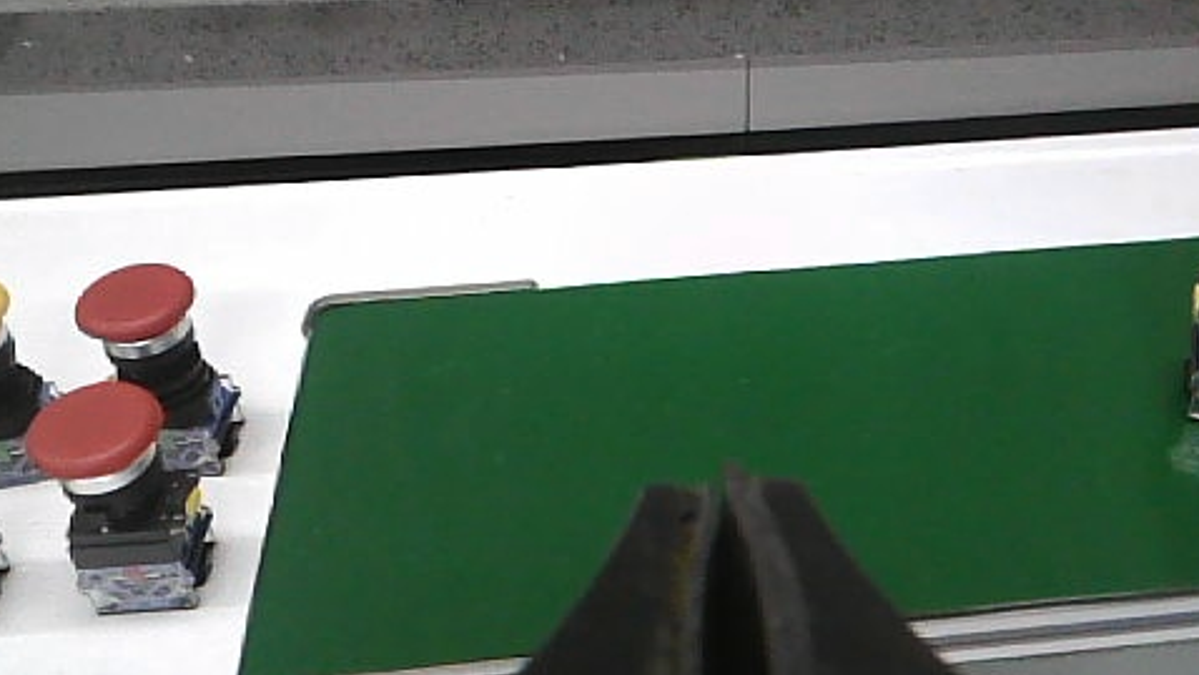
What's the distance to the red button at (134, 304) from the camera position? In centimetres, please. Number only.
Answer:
41.4
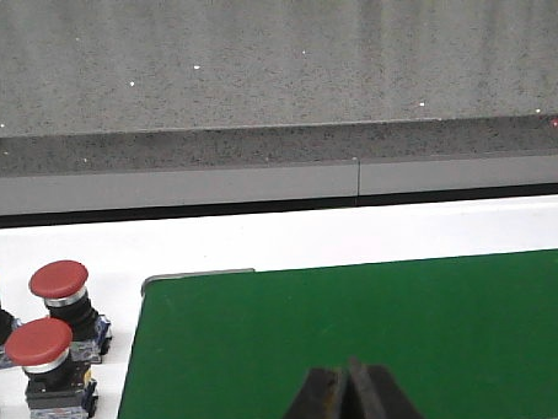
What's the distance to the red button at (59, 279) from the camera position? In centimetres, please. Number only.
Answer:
41.6
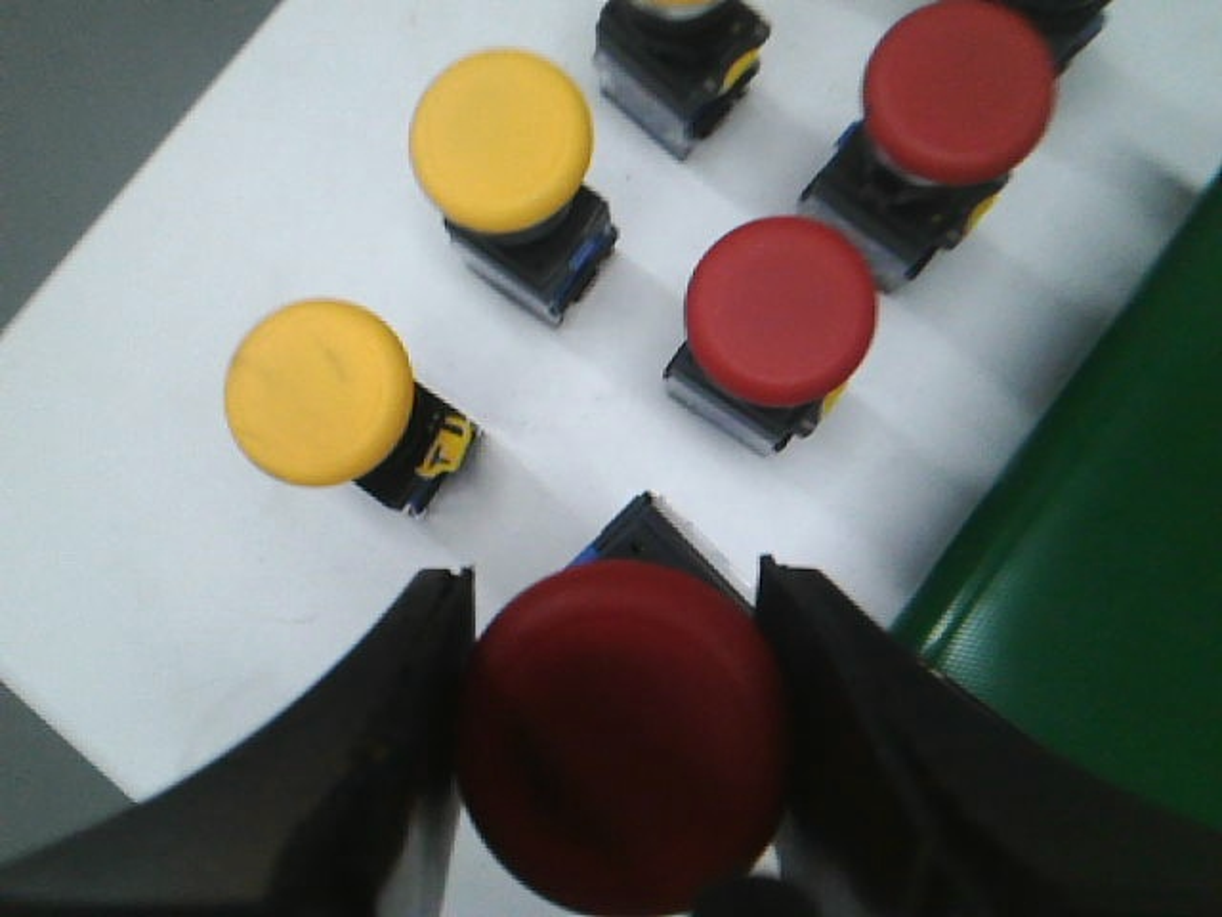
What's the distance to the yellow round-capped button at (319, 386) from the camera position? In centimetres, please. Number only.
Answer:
18.8
